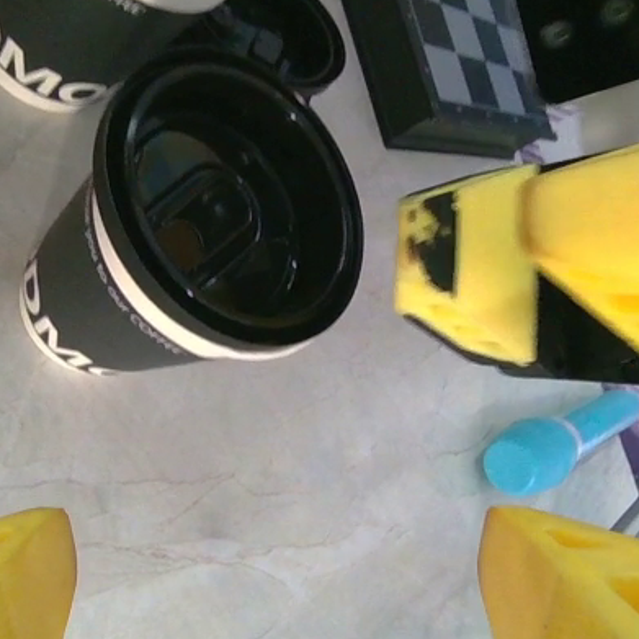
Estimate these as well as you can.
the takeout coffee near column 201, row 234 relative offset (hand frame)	2.1 cm to the left, then 0.8 cm up, then 10.8 cm forward
